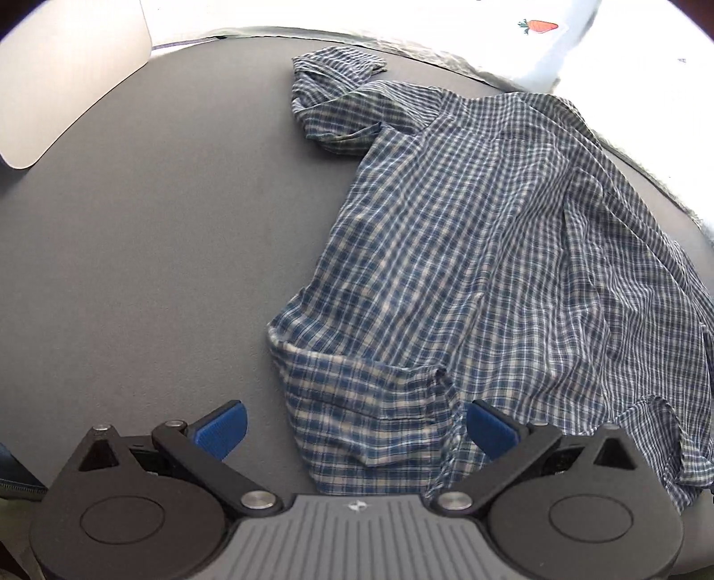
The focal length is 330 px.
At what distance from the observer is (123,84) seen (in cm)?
32.7

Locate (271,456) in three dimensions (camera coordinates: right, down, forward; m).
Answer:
(-0.048, 0.075, 0.177)

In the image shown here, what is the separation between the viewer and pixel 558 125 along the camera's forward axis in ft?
1.032

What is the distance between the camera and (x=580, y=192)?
0.308m

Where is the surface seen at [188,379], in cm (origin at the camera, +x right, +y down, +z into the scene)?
(-10.3, 3.3, 18.6)

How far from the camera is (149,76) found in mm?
337

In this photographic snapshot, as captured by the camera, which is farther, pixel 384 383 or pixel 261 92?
pixel 261 92

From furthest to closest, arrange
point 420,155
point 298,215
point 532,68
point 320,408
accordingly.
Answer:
point 532,68
point 420,155
point 298,215
point 320,408

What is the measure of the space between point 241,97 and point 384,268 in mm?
284

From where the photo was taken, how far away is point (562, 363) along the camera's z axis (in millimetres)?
218

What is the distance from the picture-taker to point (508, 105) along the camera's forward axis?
347mm

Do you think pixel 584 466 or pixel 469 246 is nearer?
pixel 584 466

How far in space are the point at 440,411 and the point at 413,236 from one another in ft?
0.433

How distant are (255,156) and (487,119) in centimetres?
30.3

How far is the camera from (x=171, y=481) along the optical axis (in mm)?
61

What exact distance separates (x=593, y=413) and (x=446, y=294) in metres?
0.155

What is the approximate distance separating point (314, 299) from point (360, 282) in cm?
3.3

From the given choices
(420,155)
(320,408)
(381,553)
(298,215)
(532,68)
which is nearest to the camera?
(381,553)

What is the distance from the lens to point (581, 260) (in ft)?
0.879

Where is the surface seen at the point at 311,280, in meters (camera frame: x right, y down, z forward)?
(-0.030, -0.030, 0.222)

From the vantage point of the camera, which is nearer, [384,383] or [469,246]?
[384,383]

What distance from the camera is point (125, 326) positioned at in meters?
0.191

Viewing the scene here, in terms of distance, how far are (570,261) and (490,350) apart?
5.65 inches
